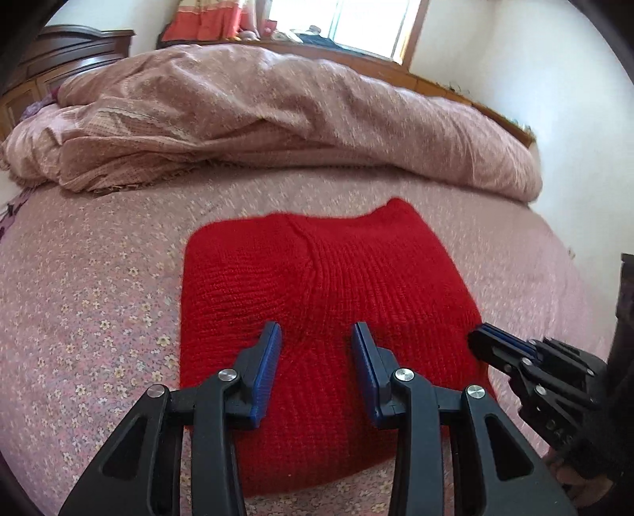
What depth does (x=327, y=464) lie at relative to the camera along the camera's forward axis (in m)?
0.078

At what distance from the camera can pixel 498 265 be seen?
0.321 meters

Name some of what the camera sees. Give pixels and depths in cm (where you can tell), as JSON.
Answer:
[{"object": "bunched pink quilt", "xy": [277, 111], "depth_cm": 28.2}, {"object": "pink flowered bed sheet", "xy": [79, 298]}, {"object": "folded red knit sweater", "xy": [317, 278], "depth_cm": 14.2}]

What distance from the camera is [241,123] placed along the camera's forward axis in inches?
10.53

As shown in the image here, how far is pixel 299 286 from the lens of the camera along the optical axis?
137 millimetres

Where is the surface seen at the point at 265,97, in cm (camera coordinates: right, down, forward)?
(-7.3, -23.9, 27.7)

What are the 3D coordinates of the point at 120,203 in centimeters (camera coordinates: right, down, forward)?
(-27.4, -8.8, 24.8)

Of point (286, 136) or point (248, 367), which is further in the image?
point (286, 136)

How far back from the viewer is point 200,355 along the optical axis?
0.104m

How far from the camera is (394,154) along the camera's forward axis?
0.369m

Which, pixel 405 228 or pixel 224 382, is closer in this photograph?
pixel 224 382

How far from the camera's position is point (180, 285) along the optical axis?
7.82 inches

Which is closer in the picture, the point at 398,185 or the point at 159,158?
the point at 159,158

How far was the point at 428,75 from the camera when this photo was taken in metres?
1.704

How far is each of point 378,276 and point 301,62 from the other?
1.143 ft

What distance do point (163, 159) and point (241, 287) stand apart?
296 mm

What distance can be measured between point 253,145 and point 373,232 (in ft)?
0.739

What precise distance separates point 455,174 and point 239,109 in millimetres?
441
